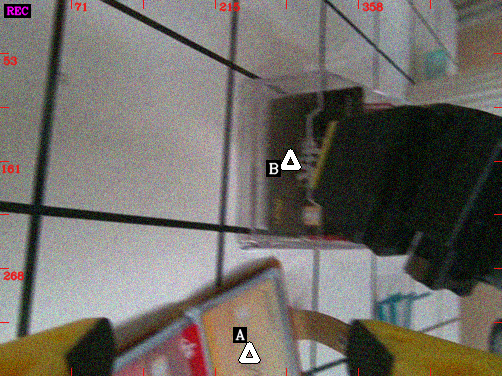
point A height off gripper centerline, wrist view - 9 cm down
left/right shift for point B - 4 cm to the right
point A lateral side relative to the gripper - right
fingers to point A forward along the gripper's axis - 7 cm
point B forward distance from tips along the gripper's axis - 14 cm
